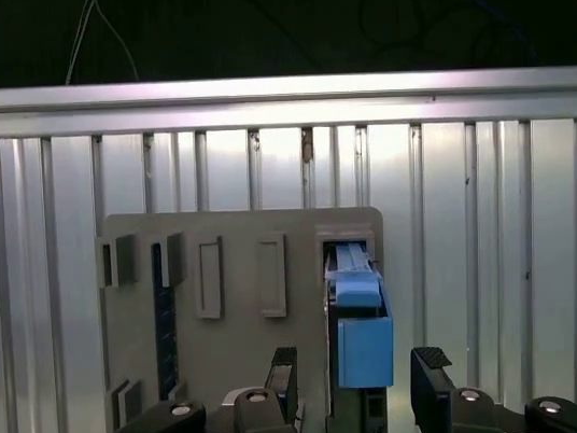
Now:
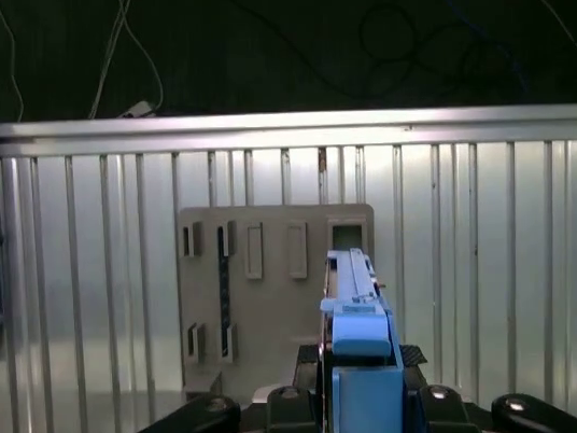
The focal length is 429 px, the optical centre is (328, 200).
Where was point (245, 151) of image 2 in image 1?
[197, 132]
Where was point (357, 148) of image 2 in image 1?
[358, 127]
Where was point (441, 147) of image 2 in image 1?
[479, 126]
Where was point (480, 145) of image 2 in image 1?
[535, 124]
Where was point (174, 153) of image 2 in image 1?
[96, 136]
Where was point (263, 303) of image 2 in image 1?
[222, 352]
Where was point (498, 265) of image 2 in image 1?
[562, 296]
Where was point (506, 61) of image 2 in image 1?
[523, 46]
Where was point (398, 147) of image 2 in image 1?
[417, 126]
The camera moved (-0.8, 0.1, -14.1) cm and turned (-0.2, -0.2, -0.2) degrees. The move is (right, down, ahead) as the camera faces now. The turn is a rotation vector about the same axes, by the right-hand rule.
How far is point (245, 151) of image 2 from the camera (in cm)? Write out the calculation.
In image 1: (197, 132)
Lens distortion: small
With the camera's turn undone = (197, 132) rotated by (0.2, 0.2, 0.2) degrees = (199, 130)
Shift in x = 199 - 245 = -46 px
Pixels from centre = 199 - 328 = -129 px
Depth = (focal length * move right - pixels from centre * move ahead) / shift = (429 * (-0.8) - (-129) * (-14.1)) / (-46) = (-343.2 - 1818.9) / (-46) = -2162.1 / (-46) = 47.0 cm
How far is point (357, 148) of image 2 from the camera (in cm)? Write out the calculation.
In image 1: (358, 127)
Lens distortion: small
With the camera's turn undone = (358, 127) rotated by (0.2, 0.2, 0.2) degrees = (360, 126)
Shift in y = 126 - 148 = -22 px
Pixels from centre = 126 - 200 = -74 px
Depth = (focal length * move down - pixels from centre * move ahead) / shift = (429 * 0.1 - (-74) * (-14.1)) / (-22) = (42.9 - 1043.4) / (-22) = -1000.5 / (-22) = 45.5 cm
